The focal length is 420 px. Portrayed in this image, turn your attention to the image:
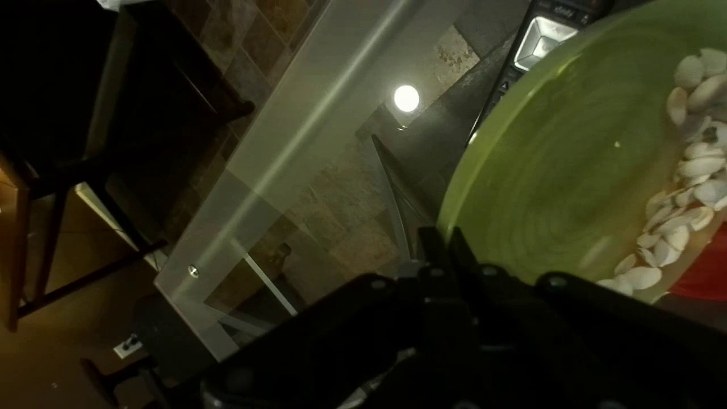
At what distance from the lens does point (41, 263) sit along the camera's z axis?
1.372 m

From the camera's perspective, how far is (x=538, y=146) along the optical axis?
0.588 feet

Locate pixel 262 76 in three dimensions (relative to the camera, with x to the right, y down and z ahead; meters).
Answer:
(-0.373, -0.470, 1.500)

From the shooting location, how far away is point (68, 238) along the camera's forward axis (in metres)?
2.054

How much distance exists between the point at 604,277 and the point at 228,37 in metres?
1.584

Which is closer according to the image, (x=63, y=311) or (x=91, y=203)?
(x=63, y=311)

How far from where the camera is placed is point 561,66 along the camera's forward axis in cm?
15.1

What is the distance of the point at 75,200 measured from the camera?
7.283ft

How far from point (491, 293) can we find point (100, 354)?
2.152 metres

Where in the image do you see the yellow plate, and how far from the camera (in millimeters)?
(556,147), 183 millimeters

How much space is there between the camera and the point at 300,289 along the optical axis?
6.099ft

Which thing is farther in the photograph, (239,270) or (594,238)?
(239,270)

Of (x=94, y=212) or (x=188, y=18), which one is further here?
(x=94, y=212)

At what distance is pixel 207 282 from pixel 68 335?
1.497 meters

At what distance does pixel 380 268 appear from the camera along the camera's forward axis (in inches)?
60.30

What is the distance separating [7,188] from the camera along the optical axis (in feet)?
3.504

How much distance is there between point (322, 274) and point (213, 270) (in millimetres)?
1054

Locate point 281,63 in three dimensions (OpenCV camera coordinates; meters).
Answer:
(-0.291, -0.495, 1.432)
